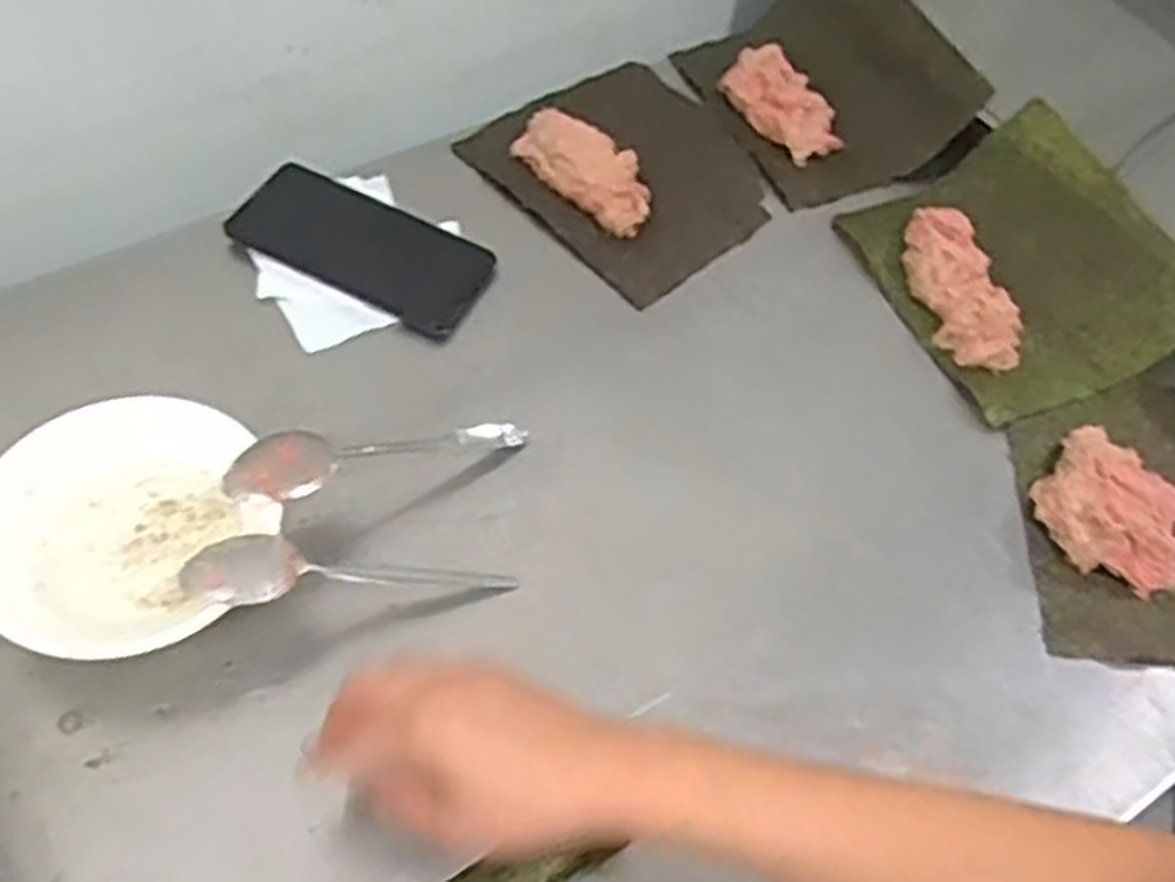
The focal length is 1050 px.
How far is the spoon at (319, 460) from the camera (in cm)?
58.9
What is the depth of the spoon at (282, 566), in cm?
53.7
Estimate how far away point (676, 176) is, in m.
0.737
